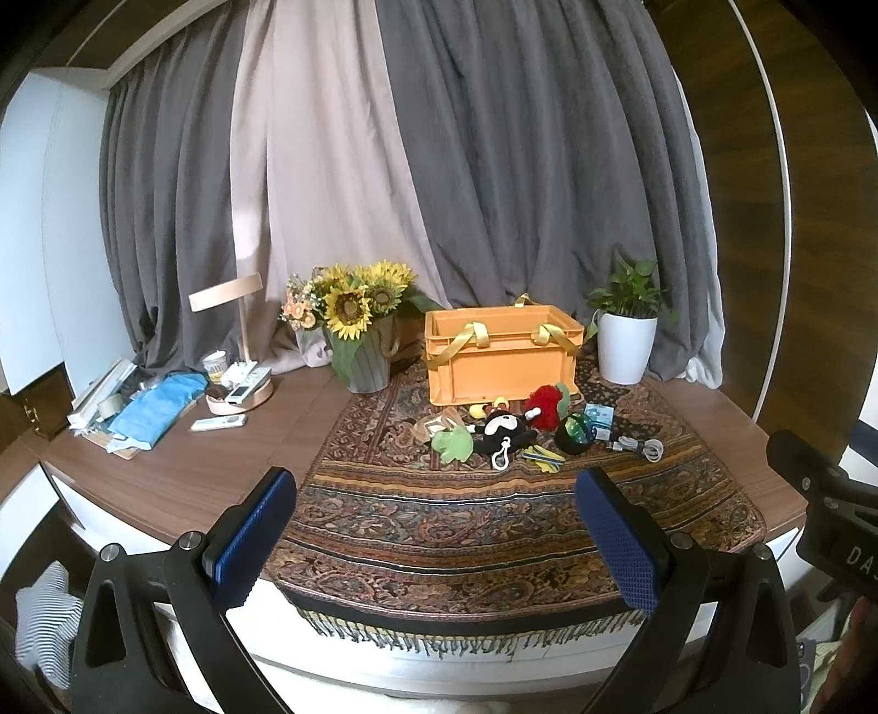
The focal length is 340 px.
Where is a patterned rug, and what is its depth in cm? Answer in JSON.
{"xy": [398, 548], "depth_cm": 34.9}
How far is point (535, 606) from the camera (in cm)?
26.7
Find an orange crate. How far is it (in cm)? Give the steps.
Position in the image: (528, 348)
Edge pixels: (425, 359), (578, 347)
Apparent span = sqrt((578 - 425)^2 + (359 - 347)^2) = 153 px
Real span ≈ 28.1 cm
Distance from the camera = focal length * real span / apparent span = 340 * 28.1 / 153 = 62.4 cm
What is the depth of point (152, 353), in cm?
85.7
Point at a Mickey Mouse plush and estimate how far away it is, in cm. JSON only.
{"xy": [507, 432], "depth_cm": 46.6}
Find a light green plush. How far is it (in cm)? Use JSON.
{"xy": [452, 445], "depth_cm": 47.9}
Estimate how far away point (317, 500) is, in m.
0.43
